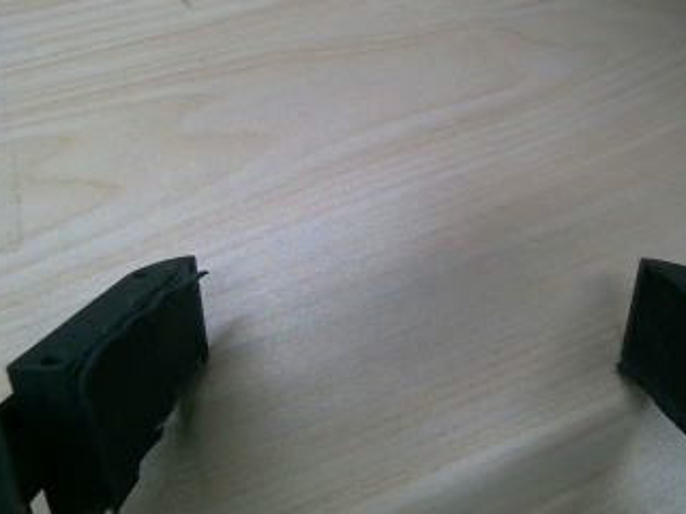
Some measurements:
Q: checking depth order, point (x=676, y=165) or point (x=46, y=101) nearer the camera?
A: Point (x=676, y=165), I think.
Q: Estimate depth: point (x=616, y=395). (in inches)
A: Maybe 3.6 inches.
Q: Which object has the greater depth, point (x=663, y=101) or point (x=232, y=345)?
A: That's point (x=663, y=101).
